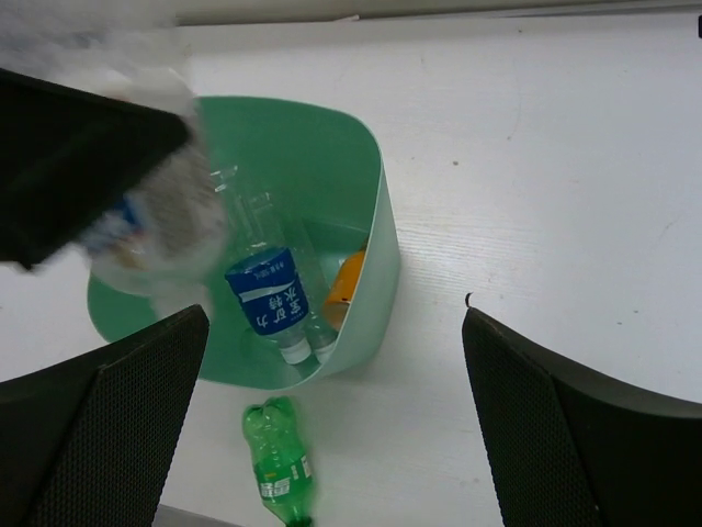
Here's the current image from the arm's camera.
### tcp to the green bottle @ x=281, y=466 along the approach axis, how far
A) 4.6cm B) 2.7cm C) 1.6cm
A)

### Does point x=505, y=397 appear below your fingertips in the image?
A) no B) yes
B)

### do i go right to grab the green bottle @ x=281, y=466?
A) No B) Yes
A)

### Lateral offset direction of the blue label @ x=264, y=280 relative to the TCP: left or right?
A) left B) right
A)

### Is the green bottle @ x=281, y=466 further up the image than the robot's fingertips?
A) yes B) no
B)

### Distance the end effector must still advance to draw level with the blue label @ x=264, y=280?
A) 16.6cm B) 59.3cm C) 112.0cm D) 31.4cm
A)

